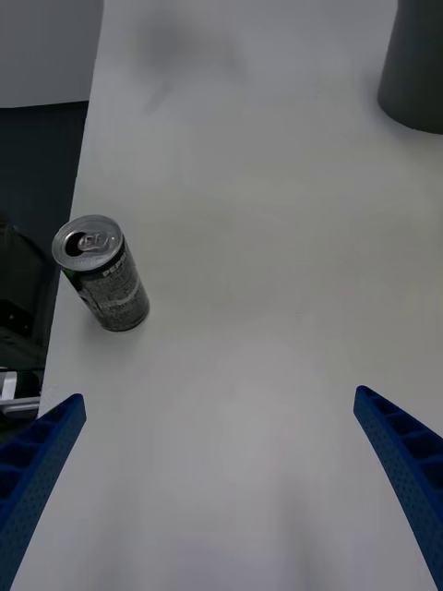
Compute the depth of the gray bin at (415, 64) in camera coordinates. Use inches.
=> 17.2 in.
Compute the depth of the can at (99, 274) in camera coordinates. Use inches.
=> 10.2 in.
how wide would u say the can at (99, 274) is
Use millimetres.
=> 49 mm.
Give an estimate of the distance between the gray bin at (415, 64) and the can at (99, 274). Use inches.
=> 18.0 in.
